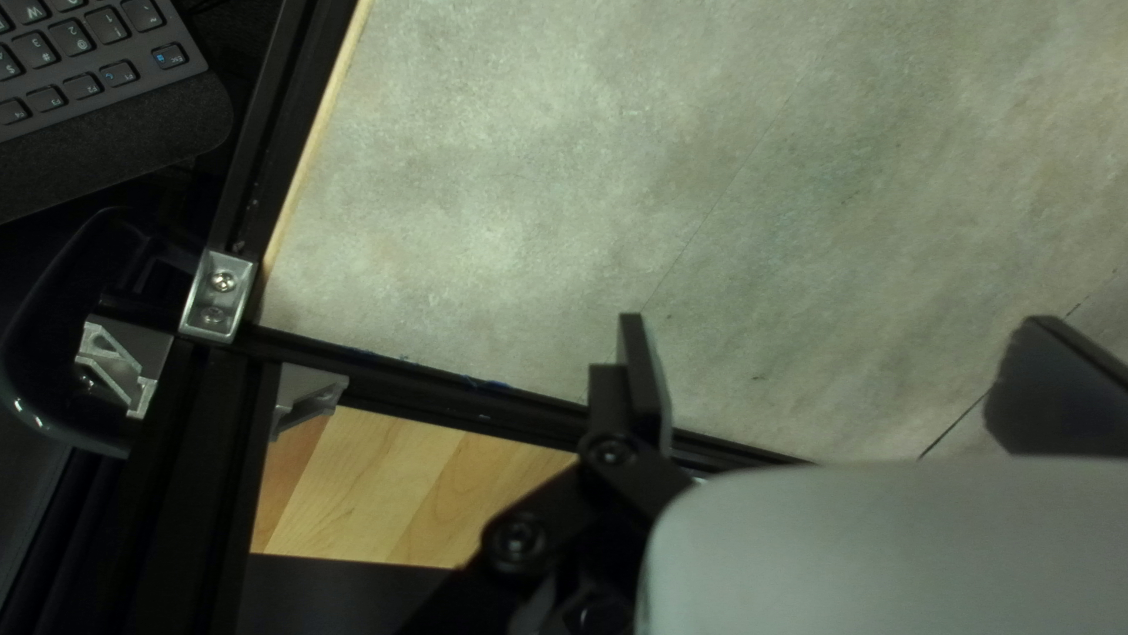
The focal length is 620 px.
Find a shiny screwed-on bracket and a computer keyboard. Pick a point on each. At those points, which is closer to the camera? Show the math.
Shiny screwed-on bracket: at (218, 296), depth: about 24.9 cm
Computer keyboard: at (77, 47), depth: about 32.6 cm
Compare the depths: 24.9 < 32.6
Closer: shiny screwed-on bracket
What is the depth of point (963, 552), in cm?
6.9
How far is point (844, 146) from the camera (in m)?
0.298
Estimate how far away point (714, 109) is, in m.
0.269
